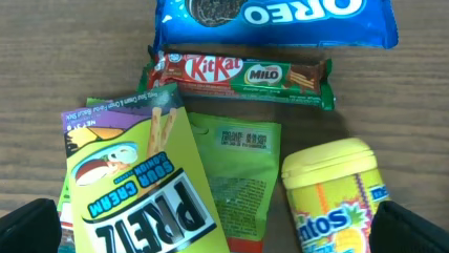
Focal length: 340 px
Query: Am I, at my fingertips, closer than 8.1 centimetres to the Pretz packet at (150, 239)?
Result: No
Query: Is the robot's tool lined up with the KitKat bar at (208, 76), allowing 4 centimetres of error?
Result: Yes
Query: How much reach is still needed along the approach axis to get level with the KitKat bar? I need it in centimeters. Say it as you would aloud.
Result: Fifteen centimetres
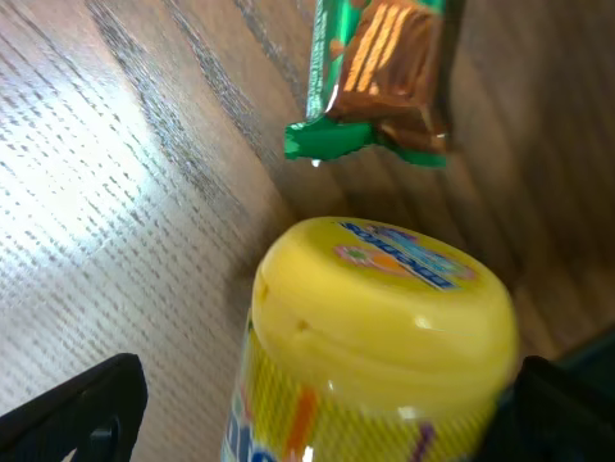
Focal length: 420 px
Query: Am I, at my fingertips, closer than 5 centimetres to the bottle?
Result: Yes
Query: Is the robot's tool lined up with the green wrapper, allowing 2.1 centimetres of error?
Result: No
